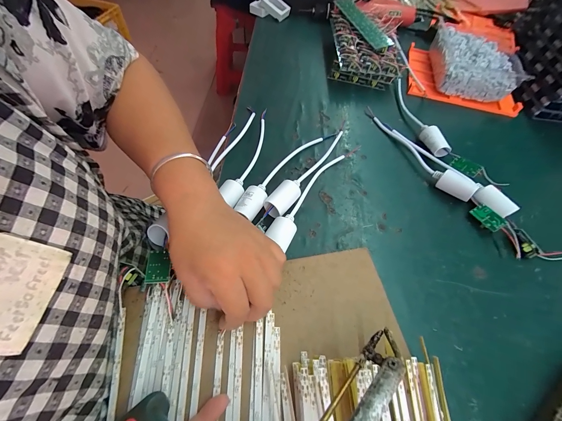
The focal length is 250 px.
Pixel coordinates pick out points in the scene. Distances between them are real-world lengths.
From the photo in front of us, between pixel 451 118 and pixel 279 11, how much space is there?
44.3 centimetres

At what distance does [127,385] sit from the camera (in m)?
0.208

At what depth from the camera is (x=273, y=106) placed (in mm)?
415

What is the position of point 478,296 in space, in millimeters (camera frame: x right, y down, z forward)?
(215, 94, 270)

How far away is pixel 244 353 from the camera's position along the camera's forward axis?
0.223m

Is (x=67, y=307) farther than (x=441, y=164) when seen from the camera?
No

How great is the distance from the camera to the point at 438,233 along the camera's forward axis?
0.306 metres

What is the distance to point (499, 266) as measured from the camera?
29.0 cm

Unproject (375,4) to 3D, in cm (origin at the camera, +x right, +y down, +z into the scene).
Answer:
(21.2, -46.4, 55.7)

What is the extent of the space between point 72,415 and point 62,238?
12.0 centimetres

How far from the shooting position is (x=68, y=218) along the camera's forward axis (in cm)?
16.2

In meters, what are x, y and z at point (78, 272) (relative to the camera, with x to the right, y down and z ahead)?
(-0.134, 0.041, 0.164)

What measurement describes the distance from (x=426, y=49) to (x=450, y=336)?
0.573 metres

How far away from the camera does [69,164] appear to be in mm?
178

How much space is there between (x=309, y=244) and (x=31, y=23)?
0.959ft

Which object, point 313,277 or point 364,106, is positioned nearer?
point 313,277

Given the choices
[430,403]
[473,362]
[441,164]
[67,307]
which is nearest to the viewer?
[67,307]

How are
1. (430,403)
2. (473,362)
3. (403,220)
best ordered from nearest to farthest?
(430,403)
(473,362)
(403,220)

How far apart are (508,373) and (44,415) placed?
0.362m

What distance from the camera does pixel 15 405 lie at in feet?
0.434

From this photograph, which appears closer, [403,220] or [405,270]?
[405,270]

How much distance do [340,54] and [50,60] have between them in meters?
0.409

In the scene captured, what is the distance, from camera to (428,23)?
59.8cm
